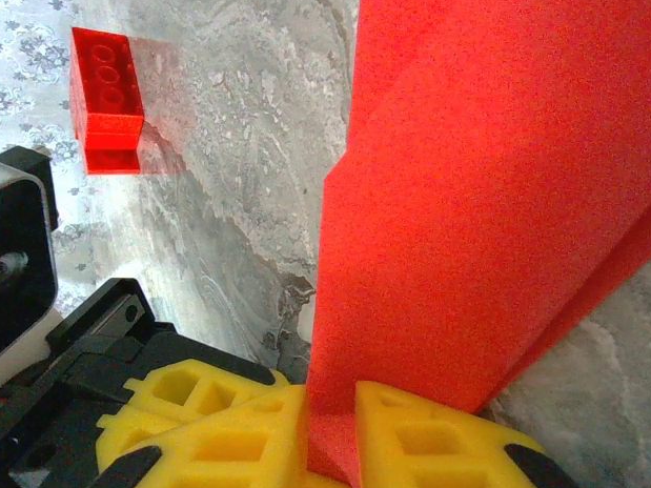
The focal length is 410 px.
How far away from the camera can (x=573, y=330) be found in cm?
6.2

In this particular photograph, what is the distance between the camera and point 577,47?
0.162 ft

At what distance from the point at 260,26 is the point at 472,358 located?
0.376ft

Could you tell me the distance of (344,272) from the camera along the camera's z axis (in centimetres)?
8.3

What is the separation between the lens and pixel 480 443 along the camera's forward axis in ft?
0.208

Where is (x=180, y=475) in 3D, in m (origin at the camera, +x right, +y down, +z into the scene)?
(-0.021, 0.033, 0.058)

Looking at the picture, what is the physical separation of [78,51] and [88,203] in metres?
0.333

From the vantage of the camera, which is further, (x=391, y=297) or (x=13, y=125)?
(x=13, y=125)

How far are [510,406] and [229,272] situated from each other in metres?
0.123

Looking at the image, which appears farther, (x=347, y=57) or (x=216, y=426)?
(x=347, y=57)

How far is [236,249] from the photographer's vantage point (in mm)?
162

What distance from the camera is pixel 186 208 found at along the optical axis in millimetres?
208

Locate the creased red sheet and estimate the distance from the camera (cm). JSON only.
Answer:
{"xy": [464, 204], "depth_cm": 6.4}

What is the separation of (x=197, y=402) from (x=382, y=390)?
5.2 cm

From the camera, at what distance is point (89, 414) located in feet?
0.341

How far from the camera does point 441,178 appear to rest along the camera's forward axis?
0.216 feet

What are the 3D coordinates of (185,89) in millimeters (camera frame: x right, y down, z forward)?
(-65, -71, 190)
